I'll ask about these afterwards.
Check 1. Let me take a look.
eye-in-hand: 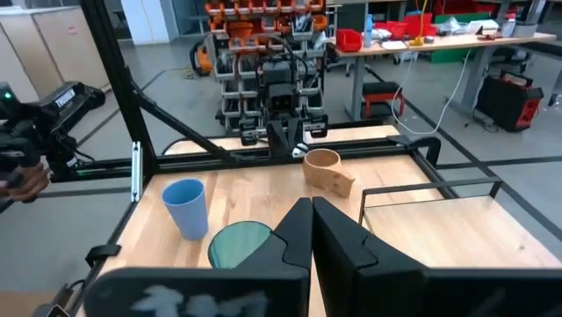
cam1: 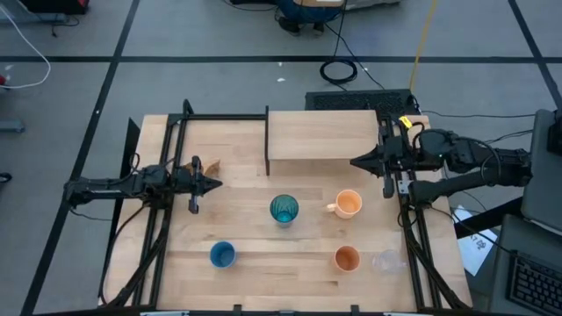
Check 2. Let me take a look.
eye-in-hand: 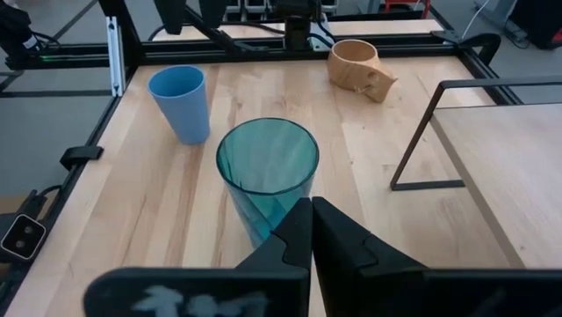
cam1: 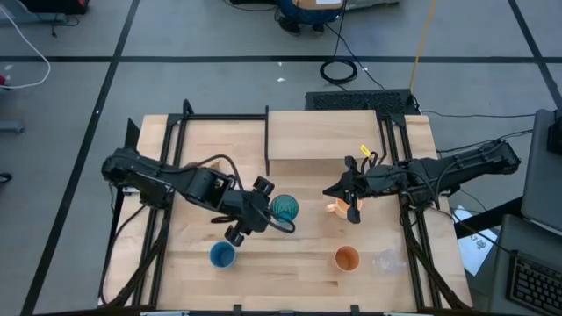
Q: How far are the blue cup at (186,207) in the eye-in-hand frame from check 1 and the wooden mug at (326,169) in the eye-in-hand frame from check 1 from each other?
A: 314 millimeters
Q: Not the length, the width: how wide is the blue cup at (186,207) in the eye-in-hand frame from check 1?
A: 68 millimeters
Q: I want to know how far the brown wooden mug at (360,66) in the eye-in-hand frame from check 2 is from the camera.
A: 508 millimeters
